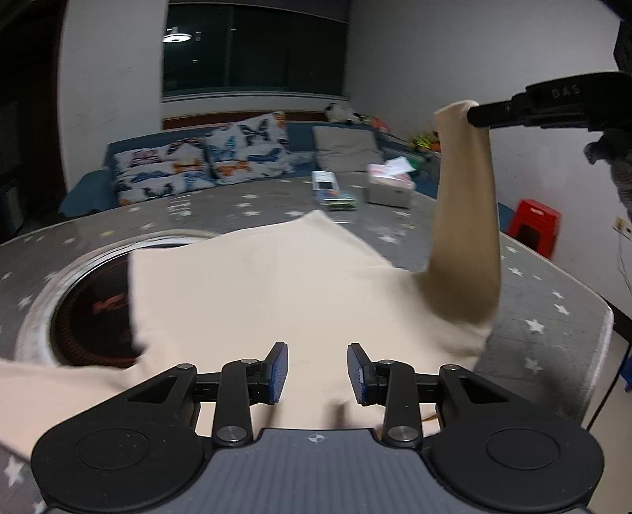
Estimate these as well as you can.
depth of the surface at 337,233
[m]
0.392
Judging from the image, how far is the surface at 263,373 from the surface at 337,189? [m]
0.518
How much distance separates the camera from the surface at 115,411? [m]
0.057
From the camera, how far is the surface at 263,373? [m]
0.097
